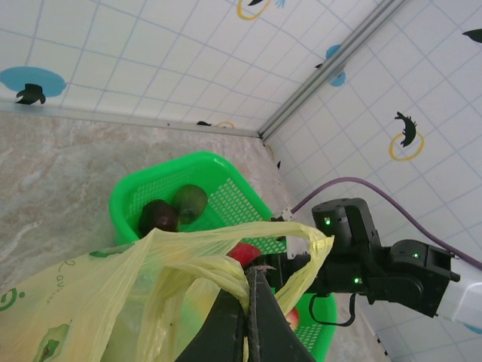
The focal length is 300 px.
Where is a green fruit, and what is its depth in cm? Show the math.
Pixel: (190, 201)
Opposite edges: (176, 191), (200, 215)
Apparent span = sqrt((200 - 176)^2 + (215 - 191)^2) = 34 px
Actual span: about 5.9 cm
Distance from the camera = focal length * actual span / apparent span = 300 * 5.9 / 34 = 52.1 cm
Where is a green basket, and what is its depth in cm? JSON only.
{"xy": [235, 204], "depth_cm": 55.8}
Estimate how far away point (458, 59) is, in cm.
62.9
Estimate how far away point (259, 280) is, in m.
0.082
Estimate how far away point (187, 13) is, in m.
0.499
